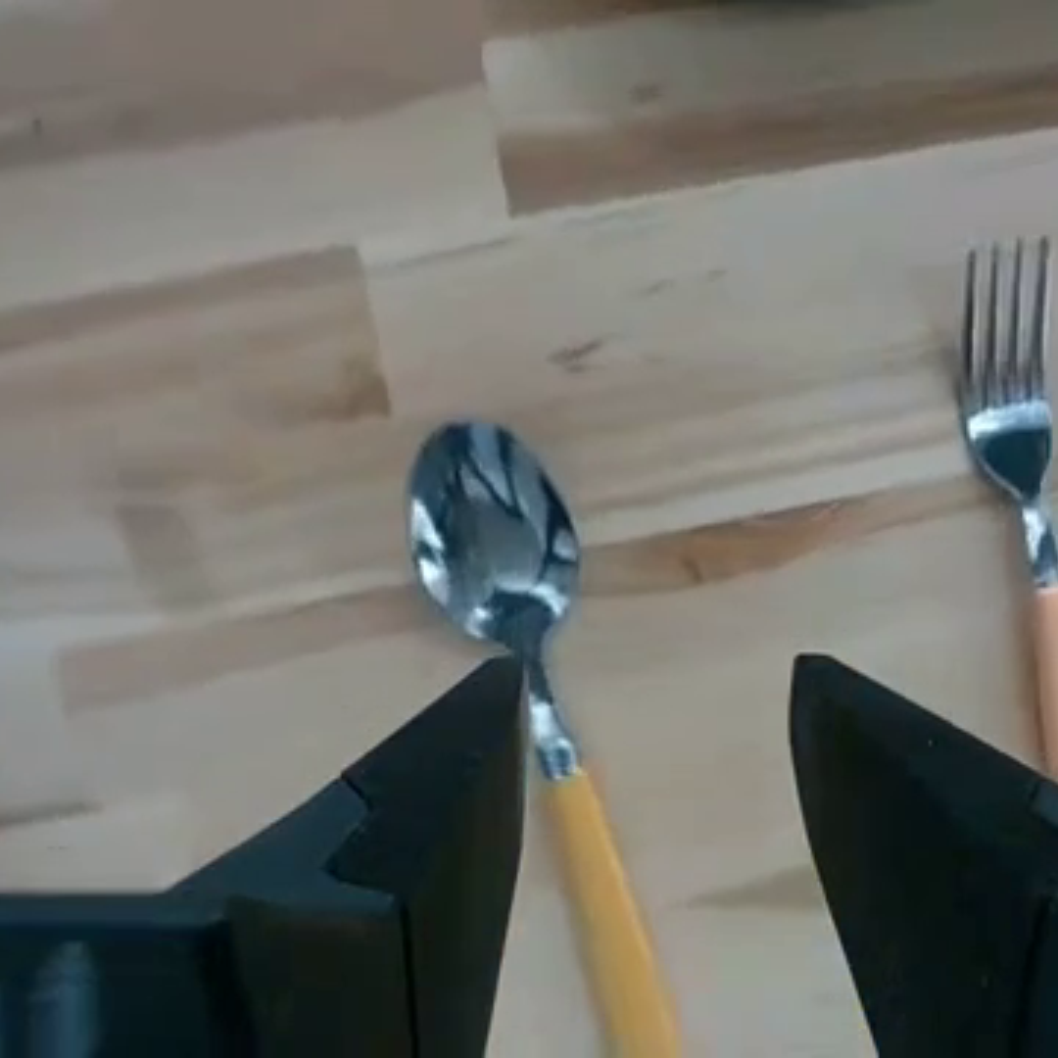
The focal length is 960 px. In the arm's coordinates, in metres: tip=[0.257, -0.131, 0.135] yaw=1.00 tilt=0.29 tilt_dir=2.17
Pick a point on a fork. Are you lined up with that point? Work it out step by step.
Fork: pixel (1003, 304)
Going straight down, the gripper lands at: (560, 563)
Offset right in the image ≈ 0.124 m
Offset up in the image ≈ 0.070 m
Image right, in the arm's axes = (cos(yaw), sin(yaw)) = (cos(1.00), sin(1.00)) = (0.540, 0.841)
Image up, in the arm's axes = (-sin(yaw), cos(yaw)) = (-0.841, 0.540)
Move = offset right * image right + offset up * image up = 0.124 * (0.540, 0.841) + 0.070 * (-0.841, 0.540) = (0.008, 0.142) m
Goal = tip + move = (0.257, -0.131) + (0.008, 0.142) = (0.265, 0.011) m
Distance to move = sqrt(0.008^2 + 0.142^2) = 0.142 m
Lined up (within 0.02 m)? 0.142 >= 0.02, so no
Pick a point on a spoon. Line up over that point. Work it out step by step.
Spoon: pixel (489, 515)
Going straight down, the gripper lands at: (560, 563)
Offset right in the image ≈ -0.019 m
Offset up in the image ≈ 0.013 m
Image right, in the arm's axes = (cos(yaw), sin(yaw)) = (cos(1.00), sin(1.00)) = (0.540, 0.841)
Image up, in the arm's axes = (-sin(yaw), cos(yaw)) = (-0.841, 0.540)
Move = offset right * image right + offset up * image up = -0.019 * (0.540, 0.841) + 0.013 * (-0.841, 0.540) = (-0.021, -0.009) m
Goal = tip + move = (0.257, -0.131) + (-0.021, -0.009) = (0.236, -0.140) m
Distance to move = sqrt((-0.021)^2 + (-0.009)^2) = 0.023 m
Lined up before the move (within 0.02 m)? 0.023 >= 0.02, so no
